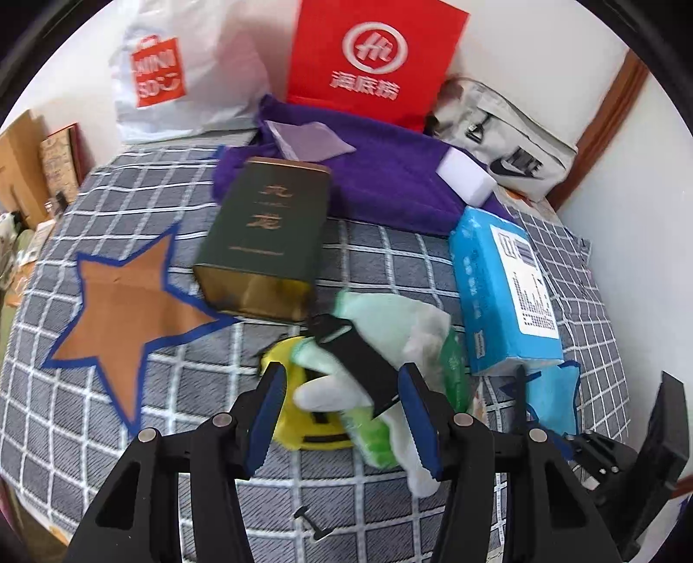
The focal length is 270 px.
how far away is the purple towel at (390,173) from the camera in this shot
In centimeters, please. Return JSON.
Answer:
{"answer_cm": 31.7}
So how far away from us is the orange star at (126,312) in this picture, in centimeters? Return JSON.
Answer:
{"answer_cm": 16.5}
Quick one: the white-and-green glove at (390,329) or the yellow disc at (303,433), which is farther out from the camera? Return JSON.
Answer:
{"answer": "white-and-green glove"}
What depth does the camera see the dark green tin at (264,234) at, in centimeters? Return JSON.
Answer:
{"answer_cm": 15.5}
Relative to the camera, is the point at (340,367) nearer than the point at (555,402)? Return JSON.
Answer:
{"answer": true}
Distance from the yellow disc at (303,433) to the orange star at (126,312), in centimeters? Return JSON.
Answer:
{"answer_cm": 17.1}
What is the distance between the camera and the point at (484,257), in centimeters? Return JSON.
Answer:
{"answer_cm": 20.8}
Distance of the point at (241,314) from camera < 30 centimetres? Return JSON.
Answer:
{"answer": true}
